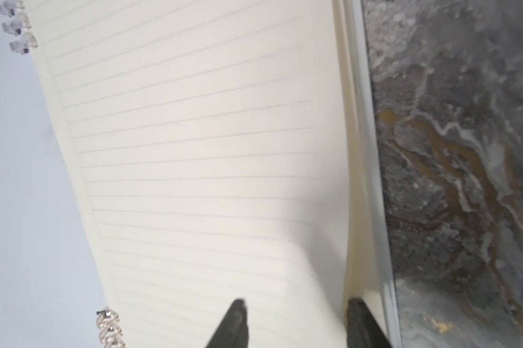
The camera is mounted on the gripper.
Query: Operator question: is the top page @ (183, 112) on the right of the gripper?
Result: No
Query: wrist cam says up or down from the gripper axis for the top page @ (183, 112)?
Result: The gripper should go up.
